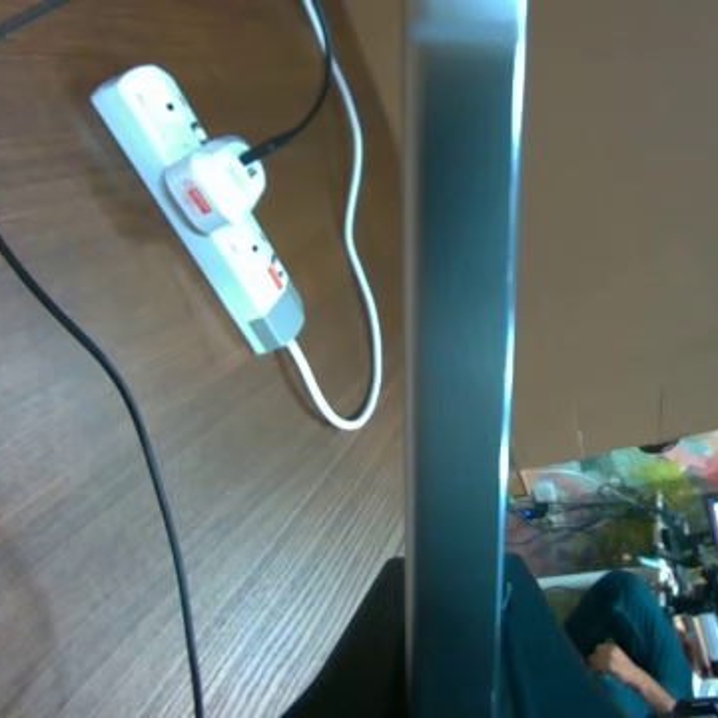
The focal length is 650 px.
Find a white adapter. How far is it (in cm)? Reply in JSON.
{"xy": [206, 188], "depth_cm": 40.1}
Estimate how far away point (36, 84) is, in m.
0.36
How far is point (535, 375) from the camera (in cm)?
90.9
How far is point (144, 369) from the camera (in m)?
0.39
